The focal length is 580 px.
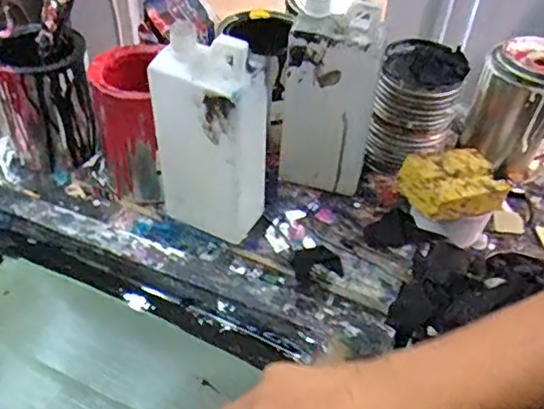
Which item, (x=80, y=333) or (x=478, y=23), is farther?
(x=478, y=23)

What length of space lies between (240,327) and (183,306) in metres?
0.061

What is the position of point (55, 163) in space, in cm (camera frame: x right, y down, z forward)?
(-26.9, -5.1, 71.8)

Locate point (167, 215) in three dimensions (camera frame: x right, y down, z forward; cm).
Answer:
(-11.8, 1.3, 65.2)

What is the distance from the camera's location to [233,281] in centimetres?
52.4

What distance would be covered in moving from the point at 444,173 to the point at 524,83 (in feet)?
0.525

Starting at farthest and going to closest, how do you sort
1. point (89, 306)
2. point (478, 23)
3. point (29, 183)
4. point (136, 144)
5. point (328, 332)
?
point (478, 23) > point (29, 183) > point (136, 144) > point (89, 306) > point (328, 332)

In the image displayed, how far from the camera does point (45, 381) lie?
1.602 feet

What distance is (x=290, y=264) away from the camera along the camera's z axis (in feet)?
2.004

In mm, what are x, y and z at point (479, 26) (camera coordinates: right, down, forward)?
(692, -596, 1935)

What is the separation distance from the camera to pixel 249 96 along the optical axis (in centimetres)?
51.0

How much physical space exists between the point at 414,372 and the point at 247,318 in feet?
0.667

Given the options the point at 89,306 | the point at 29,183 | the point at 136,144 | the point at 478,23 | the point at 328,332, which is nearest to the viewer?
the point at 328,332

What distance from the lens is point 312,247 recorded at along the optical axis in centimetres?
62.1

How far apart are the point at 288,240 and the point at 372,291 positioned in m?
0.107

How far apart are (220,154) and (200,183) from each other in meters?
0.060

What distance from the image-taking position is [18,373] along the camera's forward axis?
493 millimetres

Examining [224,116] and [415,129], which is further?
[415,129]

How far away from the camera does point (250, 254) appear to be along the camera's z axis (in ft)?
2.045

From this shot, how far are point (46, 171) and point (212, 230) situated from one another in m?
0.240

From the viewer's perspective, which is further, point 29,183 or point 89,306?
point 29,183

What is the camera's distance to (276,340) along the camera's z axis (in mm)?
502

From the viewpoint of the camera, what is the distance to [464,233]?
0.659 m
